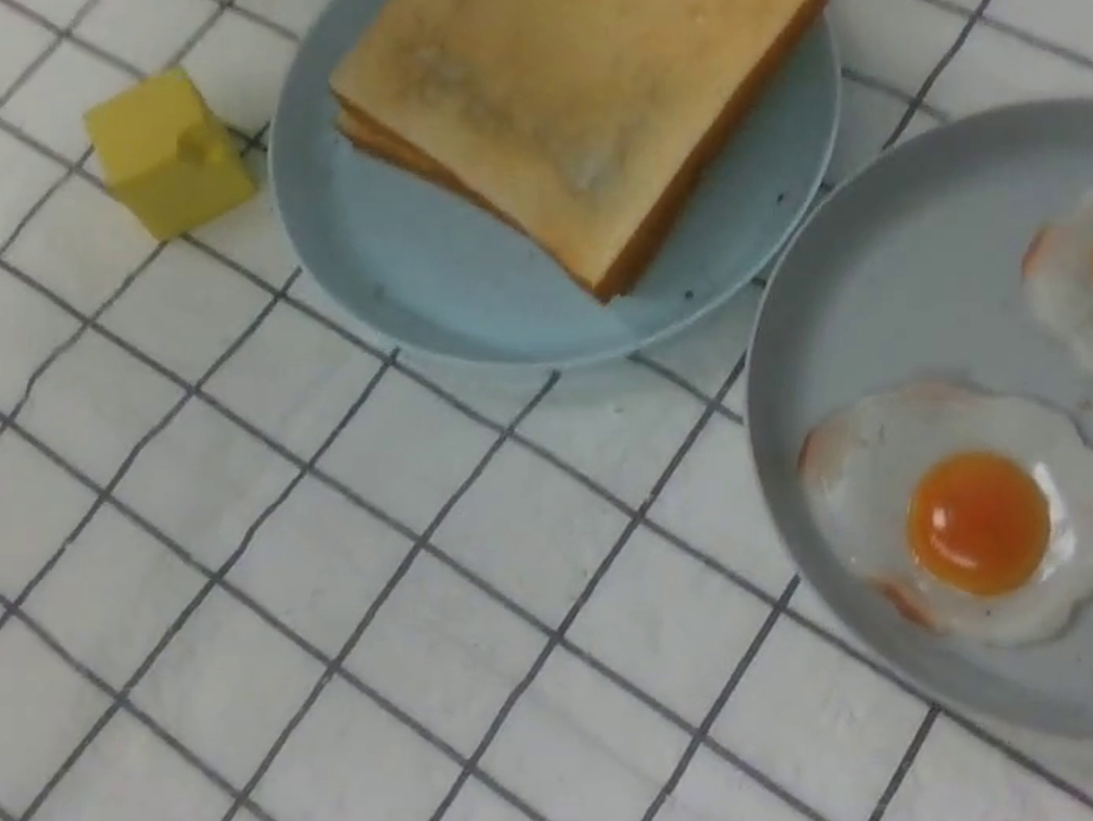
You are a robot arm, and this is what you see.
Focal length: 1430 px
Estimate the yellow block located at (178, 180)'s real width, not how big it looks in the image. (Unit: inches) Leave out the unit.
1.6
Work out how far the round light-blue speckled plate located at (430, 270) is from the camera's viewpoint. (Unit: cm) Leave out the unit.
46.0
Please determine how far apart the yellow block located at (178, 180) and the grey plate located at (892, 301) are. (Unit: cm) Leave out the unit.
23.2
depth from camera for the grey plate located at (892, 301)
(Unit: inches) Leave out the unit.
16.8
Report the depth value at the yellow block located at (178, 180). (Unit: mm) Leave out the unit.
465
